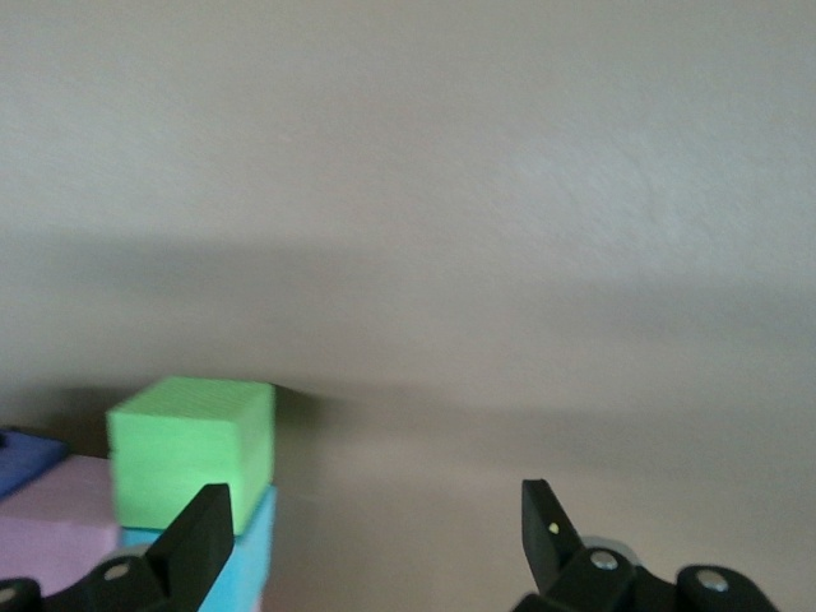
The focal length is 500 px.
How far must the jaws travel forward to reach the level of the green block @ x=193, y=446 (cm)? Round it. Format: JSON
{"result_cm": 6}
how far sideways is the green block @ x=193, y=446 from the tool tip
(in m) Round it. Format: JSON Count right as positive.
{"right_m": -0.09}
